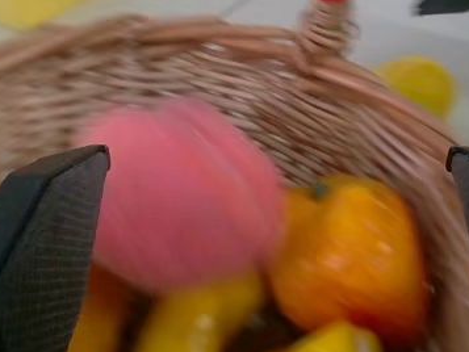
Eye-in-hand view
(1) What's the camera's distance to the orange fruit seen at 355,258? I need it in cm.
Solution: 16.0 centimeters
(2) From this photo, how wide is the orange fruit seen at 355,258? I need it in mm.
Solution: 46 millimeters
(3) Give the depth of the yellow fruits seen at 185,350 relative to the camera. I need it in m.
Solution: 0.160 meters
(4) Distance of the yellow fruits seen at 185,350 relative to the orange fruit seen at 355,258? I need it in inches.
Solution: 2.4 inches
